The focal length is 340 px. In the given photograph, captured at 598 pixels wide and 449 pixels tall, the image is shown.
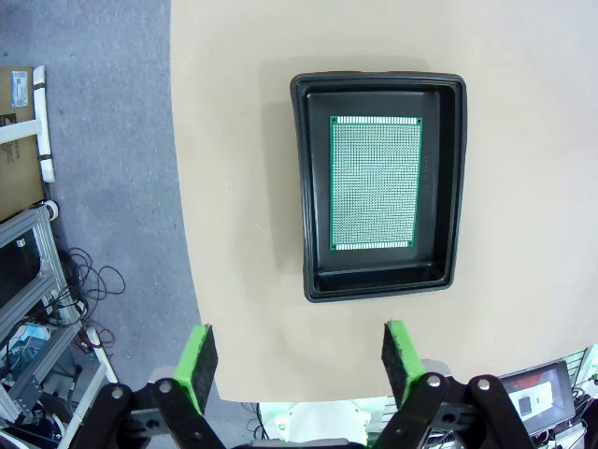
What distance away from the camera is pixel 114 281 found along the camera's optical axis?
4.343 ft

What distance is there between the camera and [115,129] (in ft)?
3.555

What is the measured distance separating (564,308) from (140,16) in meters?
1.399

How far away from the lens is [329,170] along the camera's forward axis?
0.914ft

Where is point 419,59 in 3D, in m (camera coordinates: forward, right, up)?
(0.246, 0.101, 0.143)

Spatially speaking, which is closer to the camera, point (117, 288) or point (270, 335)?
point (270, 335)

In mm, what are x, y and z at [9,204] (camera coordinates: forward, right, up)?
(924, -1095, 93)

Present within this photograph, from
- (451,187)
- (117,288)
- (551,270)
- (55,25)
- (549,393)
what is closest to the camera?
(451,187)

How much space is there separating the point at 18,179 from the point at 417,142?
54.39 inches

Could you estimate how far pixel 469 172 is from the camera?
0.930ft

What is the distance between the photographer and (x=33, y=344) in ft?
3.983

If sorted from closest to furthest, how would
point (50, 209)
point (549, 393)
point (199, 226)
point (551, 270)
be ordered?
point (199, 226), point (551, 270), point (549, 393), point (50, 209)

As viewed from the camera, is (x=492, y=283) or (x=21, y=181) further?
(x=21, y=181)

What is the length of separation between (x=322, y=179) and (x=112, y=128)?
1.126 metres

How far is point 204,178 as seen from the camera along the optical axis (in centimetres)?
28.1

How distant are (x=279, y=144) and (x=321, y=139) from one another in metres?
0.035

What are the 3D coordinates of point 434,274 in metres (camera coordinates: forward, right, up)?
(0.299, 0.128, -0.043)

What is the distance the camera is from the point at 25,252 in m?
0.994

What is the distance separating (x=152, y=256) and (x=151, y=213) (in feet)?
0.615

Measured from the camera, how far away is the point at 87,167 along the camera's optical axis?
1.132 metres

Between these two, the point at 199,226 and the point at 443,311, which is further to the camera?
the point at 443,311

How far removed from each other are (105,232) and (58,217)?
10.19 inches

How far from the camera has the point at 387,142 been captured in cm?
27.1
